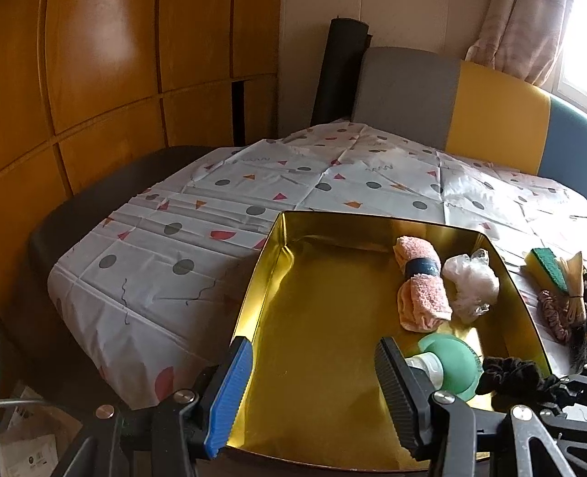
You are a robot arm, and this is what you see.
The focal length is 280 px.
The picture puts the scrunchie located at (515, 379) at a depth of 11.9 centimeters.
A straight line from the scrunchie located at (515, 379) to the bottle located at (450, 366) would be 6.8 centimeters long.
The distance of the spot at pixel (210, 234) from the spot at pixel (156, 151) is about 55.5 centimeters.
